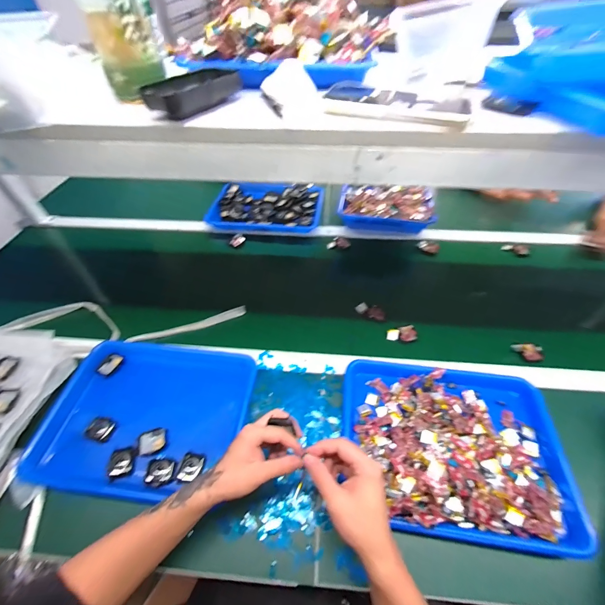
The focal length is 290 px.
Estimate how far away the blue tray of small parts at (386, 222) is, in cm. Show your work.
Edge pixels: (340, 192), (434, 222)
Actual size ≈ 27.3 cm
Size in the image = √((434 − 340)² + (222 − 192)²) = 99 px
Depth = focal length × actual size ÷ size in the image = 290 × 27.3 ÷ 99 = 80.0 cm
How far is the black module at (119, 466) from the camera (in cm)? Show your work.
Edge pixels: (121, 449), (121, 478)
Actual size ≈ 4.7 cm
Size in the image = 478 − 449 = 29 px
Depth = focal length × actual size ÷ size in the image = 290 × 4.7 ÷ 29 = 47.0 cm
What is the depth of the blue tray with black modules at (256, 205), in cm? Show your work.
Edge pixels: (211, 205), (321, 209)
Actual size ≈ 34.0 cm
Size in the image = √((321 − 211)² + (209 − 205)²) = 110 px
Depth = focal length × actual size ÷ size in the image = 290 × 34.0 ÷ 110 = 89.6 cm
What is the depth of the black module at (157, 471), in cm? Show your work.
Edge pixels: (146, 472), (173, 472)
Actual size ≈ 4.3 cm
Size in the image = 173 − 146 = 27 px
Depth = focal length × actual size ÷ size in the image = 290 × 4.3 ÷ 27 = 46.2 cm
